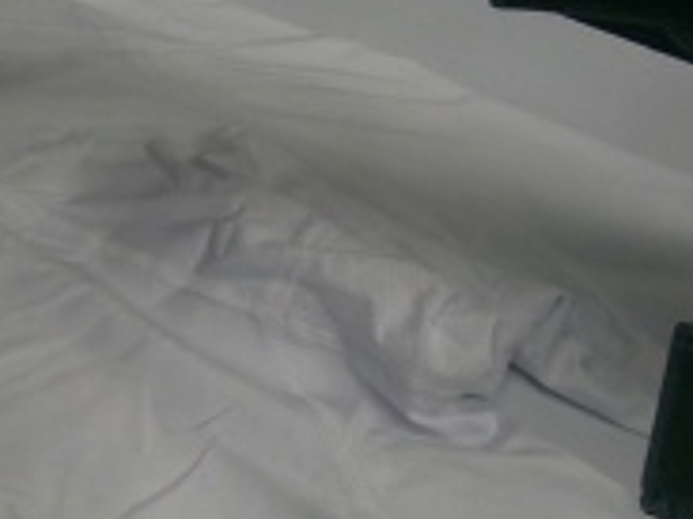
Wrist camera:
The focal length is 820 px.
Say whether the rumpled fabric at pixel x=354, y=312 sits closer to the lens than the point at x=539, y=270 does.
Yes
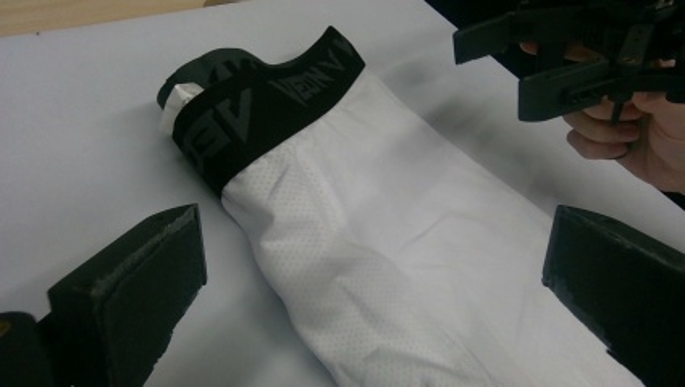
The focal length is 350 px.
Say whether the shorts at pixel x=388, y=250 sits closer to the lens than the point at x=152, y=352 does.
No
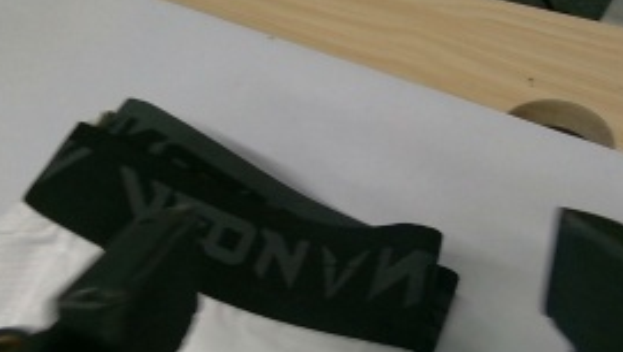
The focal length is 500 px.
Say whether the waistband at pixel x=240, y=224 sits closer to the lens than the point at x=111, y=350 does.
No
